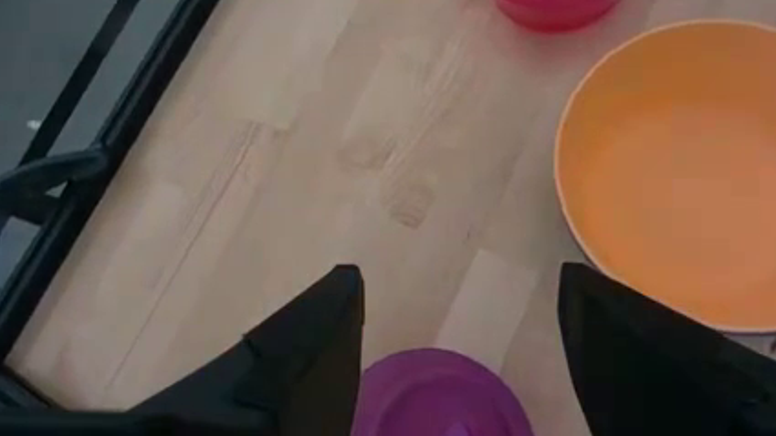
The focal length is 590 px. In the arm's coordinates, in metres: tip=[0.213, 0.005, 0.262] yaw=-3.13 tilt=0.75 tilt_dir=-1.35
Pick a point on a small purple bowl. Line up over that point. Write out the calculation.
Small purple bowl: pixel (440, 433)
Spot straight below the gripper: (521, 387)
Gap right in the image: about -0.050 m
Gap up in the image: about -0.025 m
Image right, in the arm's axes = (cos(yaw), sin(yaw)) = (cos(-3.13), sin(-3.13)) = (-1.000, -0.012)
Image up, in the arm's axes = (-sin(yaw), cos(yaw)) = (0.012, -1.000)
Move = gap right * image right + gap up * image up = -0.050 * (-1.000, -0.012) + (-0.025) * (0.012, -1.000) = (0.050, 0.026) m
New position = tip + move = (0.213, 0.005) + (0.050, 0.026) = (0.263, 0.031) m
Distance to move = sqrt(0.050^2 + 0.026^2) = 0.056 m
Lined up to begin with (within 0.02 m)? 0.056 >= 0.02, so no
